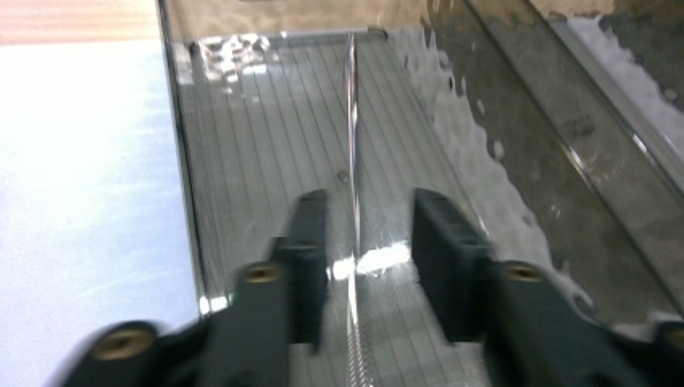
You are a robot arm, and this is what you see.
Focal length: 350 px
Under 29 centimetres from the camera, the metal chopstick seen at (350, 121)? Yes
Guess how far the surface at (171, 313) is from the lens. Roughly is fine. About 16 centimetres
Please tell me the depth of the surface at (478, 274) as seen from the camera. Roughly is fine. About 7 centimetres
Depth check: which is nearer the camera, the surface at (576, 116) or the surface at (89, 262)? The surface at (89, 262)
Please estimate how far the surface at (576, 116) lies from the metal chopstick seen at (350, 121). Roughly is fine. About 15 centimetres
distance the surface at (171, 313) and the surface at (402, 121)
Roughly is fine. About 18 centimetres
